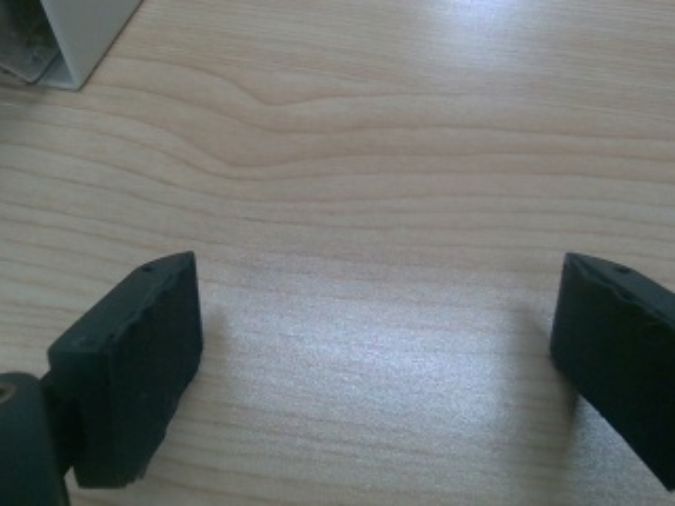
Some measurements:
Measured from the camera, the spot at column 319, row 306 is 11.0 cm away.
Along the camera's viewing axis, the organizer seen at column 49, row 36 is 13.6 cm out.
By my estimate, the spot at column 87, row 34 is 14.1 cm from the camera.
The spot at column 353, row 230 has a depth from the camera of 12.0 cm.
Seen from the camera, the spot at column 311, row 359 lies at a depth of 10.4 cm.
Measured from the camera, the spot at column 528, row 414 is 9.8 cm away.
